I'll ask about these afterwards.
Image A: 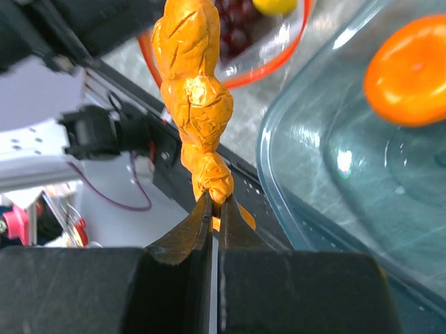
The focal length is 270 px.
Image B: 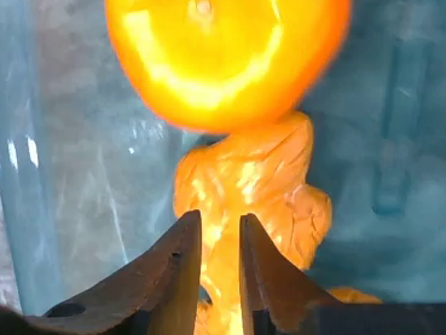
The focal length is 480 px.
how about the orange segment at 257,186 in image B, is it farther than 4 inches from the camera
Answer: Yes.
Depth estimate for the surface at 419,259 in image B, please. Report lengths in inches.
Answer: 8.4 inches or so.
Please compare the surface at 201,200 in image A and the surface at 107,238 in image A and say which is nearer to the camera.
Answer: The surface at 201,200 in image A.
